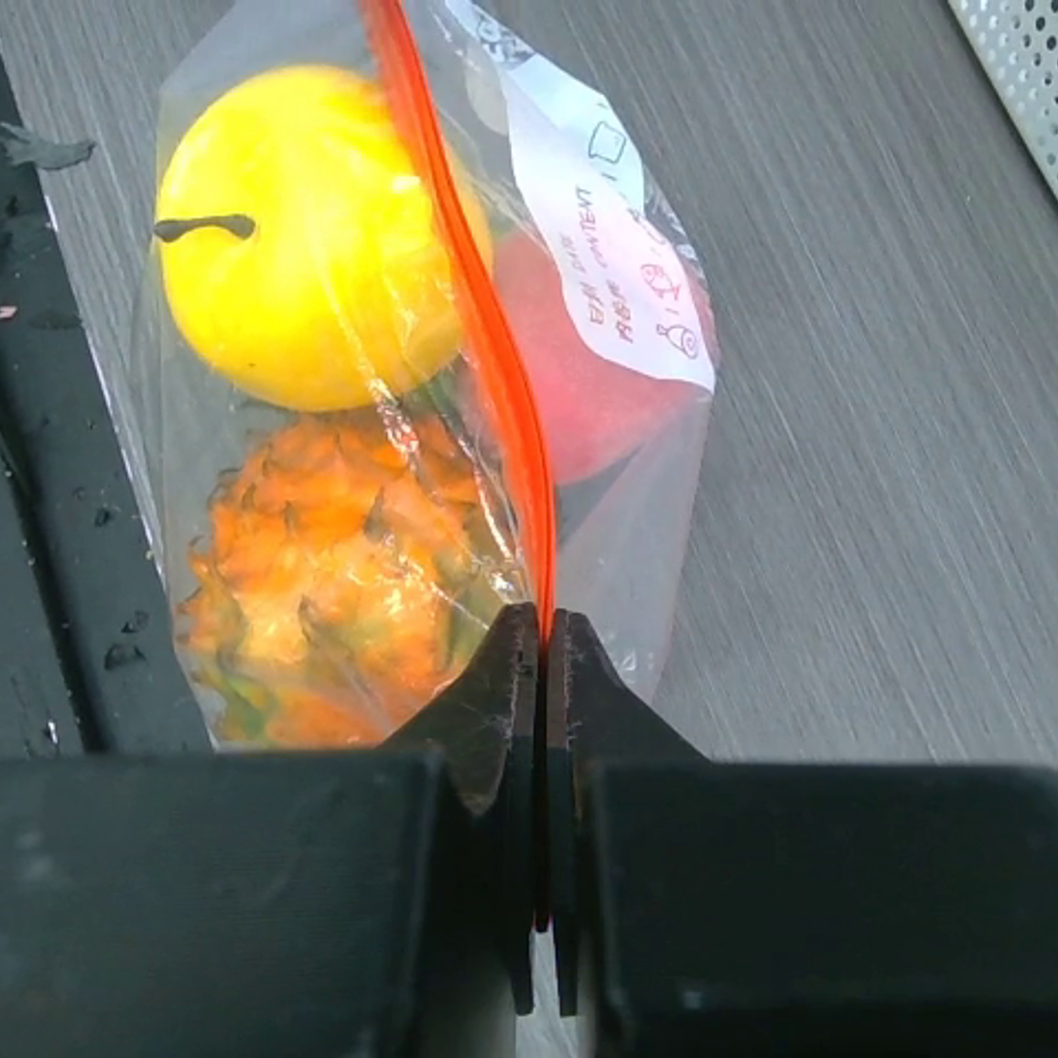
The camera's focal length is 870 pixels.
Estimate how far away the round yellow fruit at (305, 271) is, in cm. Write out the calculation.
True span: about 7.4 cm
Edge pixels: (249, 80), (345, 406)
Apparent span = sqrt((345 - 249)^2 + (406 - 80)^2) = 340 px
Depth = focal length * true span / apparent span = 870 * 7.4 / 340 = 18.9 cm
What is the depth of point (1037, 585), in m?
0.413
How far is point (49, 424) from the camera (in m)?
0.355
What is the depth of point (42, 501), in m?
0.349
